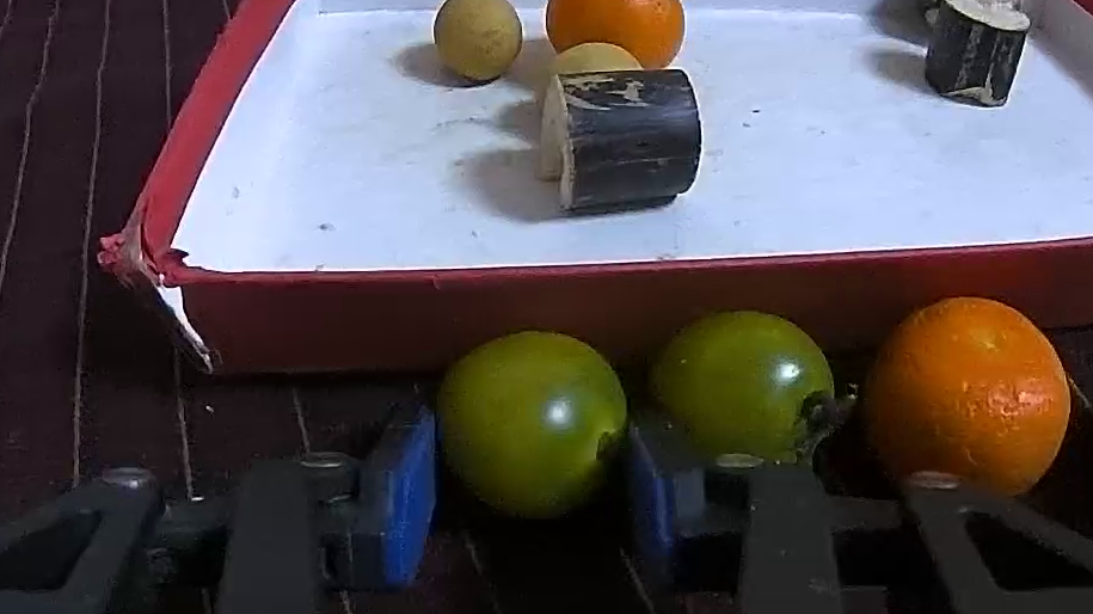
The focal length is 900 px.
Question: If the yellow fruit at (476, 31) and the green fruit at (528, 409) swapped places, would the yellow fruit at (476, 31) look smaller to the camera afterward?
Answer: No

Question: In standard image coordinates, where y grows downward, which of the green fruit at (528, 409) or the yellow fruit at (476, 31) has the smaller y value?
Answer: The yellow fruit

